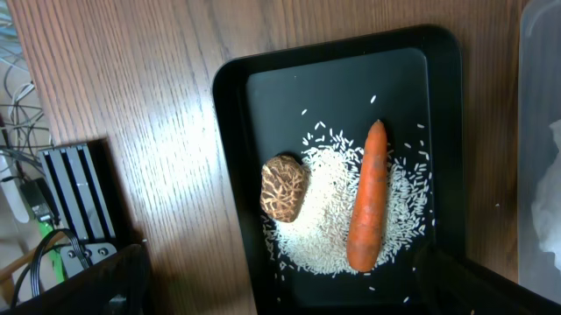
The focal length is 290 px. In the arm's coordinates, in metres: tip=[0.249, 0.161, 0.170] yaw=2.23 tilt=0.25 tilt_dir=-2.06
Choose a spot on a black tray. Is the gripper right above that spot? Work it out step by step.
Black tray: pixel (398, 66)
Spot straight below the gripper: (301, 152)
Offset right in the picture ≈ 0.079 m
Offset up in the picture ≈ 0.079 m
Picture right, in the arm's axes = (cos(yaw), sin(yaw)) = (cos(2.23), sin(2.23)) = (-0.612, 0.790)
Picture up, in the arm's axes = (-sin(yaw), cos(yaw)) = (-0.790, -0.612)
Move = offset right × picture right + offset up × picture up = 0.079 × (-0.612, 0.790) + 0.079 × (-0.790, -0.612) = (-0.111, 0.014) m
Goal = tip + move = (0.249, 0.161) + (-0.111, 0.014) = (0.138, 0.175) m
Length of the move = √((-0.111)² + 0.014²) = 0.112 m
Lined up (within 0.02 m)? 0.112 ≥ 0.02, so no
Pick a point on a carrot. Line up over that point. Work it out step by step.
Carrot: pixel (365, 227)
Spot straight below the gripper: (301, 152)
Offset right in the picture ≈ 0.058 m
Offset up in the picture ≈ -0.060 m
Picture right, in the arm's axes = (cos(yaw), sin(yaw)) = (cos(2.23), sin(2.23)) = (-0.612, 0.790)
Picture up, in the arm's axes = (-sin(yaw), cos(yaw)) = (-0.790, -0.612)
Move = offset right × picture right + offset up × picture up = 0.058 × (-0.612, 0.790) + (-0.060) × (-0.790, -0.612) = (0.012, 0.083) m
Goal = tip + move = (0.249, 0.161) + (0.012, 0.083) = (0.261, 0.244) m
Length of the move = √(0.012² + 0.083²) = 0.084 m
Lined up before moving (within 0.02 m)? 0.084 ≥ 0.02, so no
